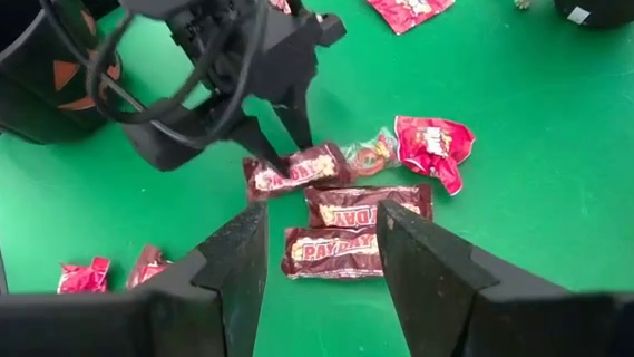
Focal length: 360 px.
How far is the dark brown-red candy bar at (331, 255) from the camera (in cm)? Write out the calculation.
Physical span ~ 3.7 cm
Opposite edges: (331, 229), (332, 278)
Span in the image = sqrt((332 - 331)**2 + (278 - 229)**2) = 49 px
Depth = focal length * physical span / span in the image = 360 * 3.7 / 49 = 27.2 cm
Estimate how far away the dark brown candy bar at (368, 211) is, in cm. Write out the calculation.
Physical span ~ 3.0 cm
Opposite edges: (367, 187), (369, 225)
Span in the image = sqrt((369 - 367)**2 + (225 - 187)**2) = 38 px
Depth = focal length * physical span / span in the image = 360 * 3.0 / 38 = 28.4 cm
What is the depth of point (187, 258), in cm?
6.8
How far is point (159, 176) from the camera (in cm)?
36.8
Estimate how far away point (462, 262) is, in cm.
6.7
